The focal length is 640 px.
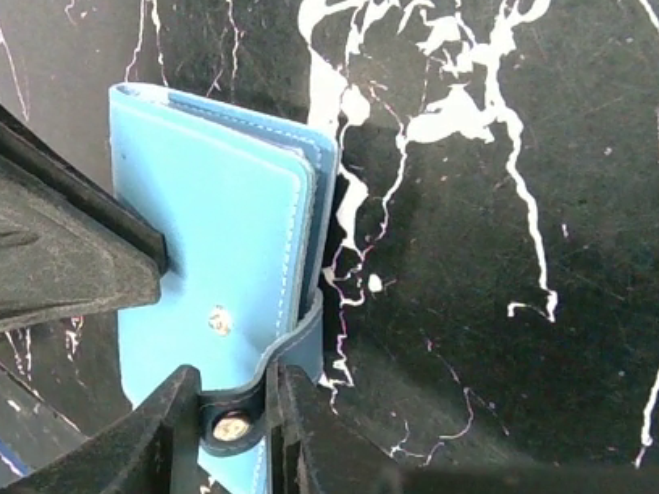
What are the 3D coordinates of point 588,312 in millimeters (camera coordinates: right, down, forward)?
(52, 14, 133)

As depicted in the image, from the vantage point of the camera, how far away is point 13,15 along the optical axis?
0.215 metres

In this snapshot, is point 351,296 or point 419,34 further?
point 351,296

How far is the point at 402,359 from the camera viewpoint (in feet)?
0.535

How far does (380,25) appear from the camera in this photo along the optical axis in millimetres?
141

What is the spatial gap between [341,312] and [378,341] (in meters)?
0.013

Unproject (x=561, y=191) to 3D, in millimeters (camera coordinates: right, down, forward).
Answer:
(45, -11, 130)

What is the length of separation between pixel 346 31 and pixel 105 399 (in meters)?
0.188

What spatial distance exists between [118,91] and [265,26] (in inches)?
1.82

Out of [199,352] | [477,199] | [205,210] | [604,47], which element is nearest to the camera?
[604,47]

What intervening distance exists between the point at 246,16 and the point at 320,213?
5.2cm

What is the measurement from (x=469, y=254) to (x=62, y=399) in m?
0.222

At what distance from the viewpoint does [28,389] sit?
309 mm

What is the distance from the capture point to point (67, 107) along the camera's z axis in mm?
213

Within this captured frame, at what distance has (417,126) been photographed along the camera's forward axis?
0.143 meters

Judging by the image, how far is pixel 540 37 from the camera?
0.408 ft

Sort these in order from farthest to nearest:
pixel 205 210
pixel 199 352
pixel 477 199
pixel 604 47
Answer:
pixel 199 352, pixel 205 210, pixel 477 199, pixel 604 47

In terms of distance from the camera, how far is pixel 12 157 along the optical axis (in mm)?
161

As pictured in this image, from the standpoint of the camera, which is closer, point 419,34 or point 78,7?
point 419,34

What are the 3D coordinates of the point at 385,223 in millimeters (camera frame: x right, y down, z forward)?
(13, -5, 155)

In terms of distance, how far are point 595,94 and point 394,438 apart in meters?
0.099

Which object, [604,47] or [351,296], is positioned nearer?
[604,47]

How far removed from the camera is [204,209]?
0.529 ft
